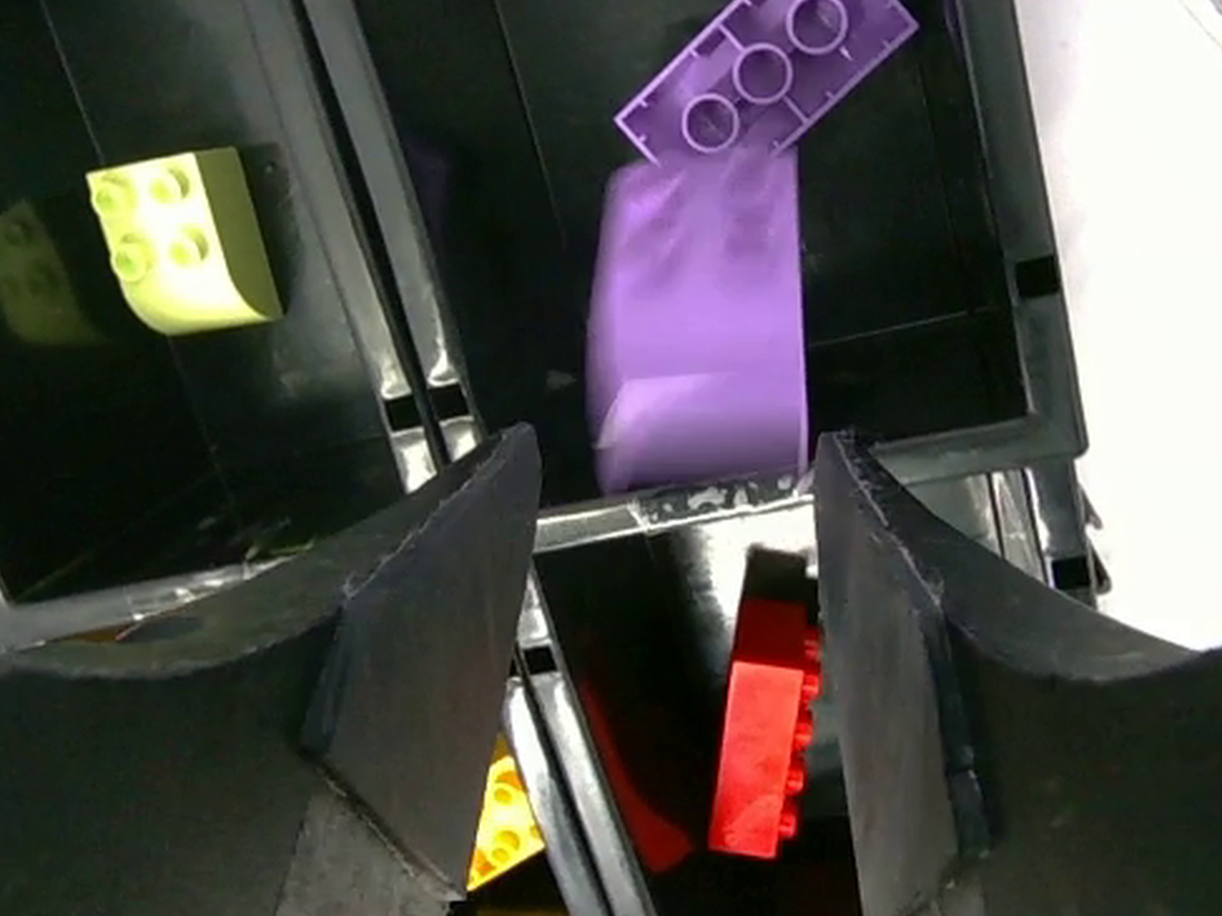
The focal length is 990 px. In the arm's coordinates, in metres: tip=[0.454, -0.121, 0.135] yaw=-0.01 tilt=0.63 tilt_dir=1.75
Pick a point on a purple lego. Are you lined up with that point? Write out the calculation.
Purple lego: at (819, 18)
Spot straight below the gripper: (708, 381)
Error right in the image ≈ 0.017 m
Error up in the image ≈ 0.067 m
Image right, in the arm's axes = (cos(yaw), sin(yaw)) = (cos(-0.01), sin(-0.01)) = (1.000, -0.010)
Image up, in the arm's axes = (-sin(yaw), cos(yaw)) = (0.010, 1.000)
Move = error right · image right + error up · image up = 0.017 · (1.000, -0.010) + 0.067 · (0.010, 1.000) = (0.018, 0.067) m
Goal = tip + move = (0.454, -0.121) + (0.018, 0.067) = (0.472, -0.054) m
Distance to move = √(0.018² + 0.067²) = 0.069 m
Lined up (within 0.02 m)? 0.069 ≥ 0.02, so no
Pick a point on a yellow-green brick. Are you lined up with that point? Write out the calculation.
Yellow-green brick: at (189, 257)
Spot straight below the gripper: (708, 381)
Error right in the image ≈ -0.141 m
Error up in the image ≈ 0.012 m
Image right, in the arm's axes = (cos(yaw), sin(yaw)) = (cos(-0.01), sin(-0.01)) = (1.000, -0.010)
Image up, in the arm's axes = (-sin(yaw), cos(yaw)) = (0.010, 1.000)
Move = error right · image right + error up · image up = -0.141 · (1.000, -0.010) + 0.012 · (0.010, 1.000) = (-0.141, 0.013) m
Goal = tip + move = (0.454, -0.121) + (-0.141, 0.013) = (0.313, -0.108) m
Distance to move = √((-0.141)² + 0.013²) = 0.142 m
Lined up (within 0.02 m)? 0.142 ≥ 0.02, so no
